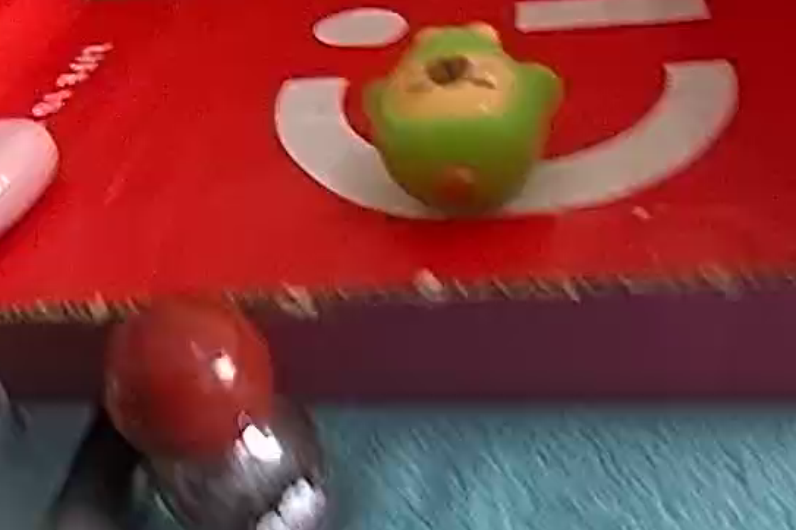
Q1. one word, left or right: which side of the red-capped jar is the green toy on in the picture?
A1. right

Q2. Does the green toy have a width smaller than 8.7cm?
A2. yes

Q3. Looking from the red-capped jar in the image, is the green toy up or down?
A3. up

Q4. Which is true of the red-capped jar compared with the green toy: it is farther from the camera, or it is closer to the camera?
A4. closer

